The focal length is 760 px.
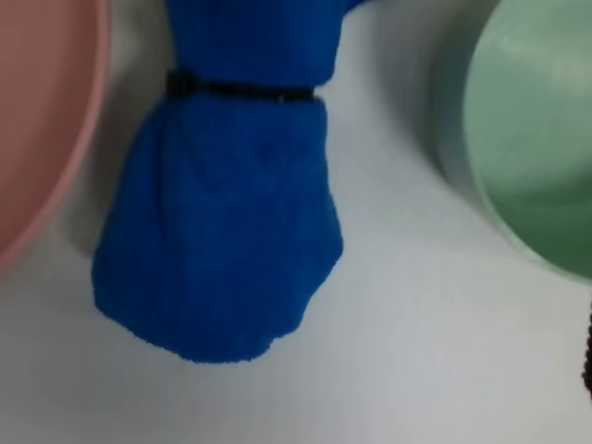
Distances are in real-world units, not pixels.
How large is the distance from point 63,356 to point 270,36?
14.4cm

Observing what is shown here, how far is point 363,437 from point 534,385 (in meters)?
0.069

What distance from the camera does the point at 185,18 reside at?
0.216 m

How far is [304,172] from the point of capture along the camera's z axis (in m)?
0.223

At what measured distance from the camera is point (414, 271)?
11.17 inches

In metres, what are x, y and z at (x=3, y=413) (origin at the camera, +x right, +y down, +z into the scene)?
(-0.105, 0.068, 0.281)

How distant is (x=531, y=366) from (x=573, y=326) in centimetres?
2.2

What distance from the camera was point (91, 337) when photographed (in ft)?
0.914

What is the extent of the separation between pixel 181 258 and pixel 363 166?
8.4cm

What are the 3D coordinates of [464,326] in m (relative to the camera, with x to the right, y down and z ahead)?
(0.064, 0.040, 0.290)

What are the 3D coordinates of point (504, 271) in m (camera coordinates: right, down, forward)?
(0.078, 0.018, 0.287)

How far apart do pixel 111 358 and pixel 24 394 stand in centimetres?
3.3

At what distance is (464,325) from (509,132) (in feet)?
0.244

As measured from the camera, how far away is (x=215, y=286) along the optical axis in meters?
0.224

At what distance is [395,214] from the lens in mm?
279

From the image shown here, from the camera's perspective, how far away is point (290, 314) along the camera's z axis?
0.233 metres

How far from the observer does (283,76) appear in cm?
21.4

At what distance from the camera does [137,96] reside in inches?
10.37
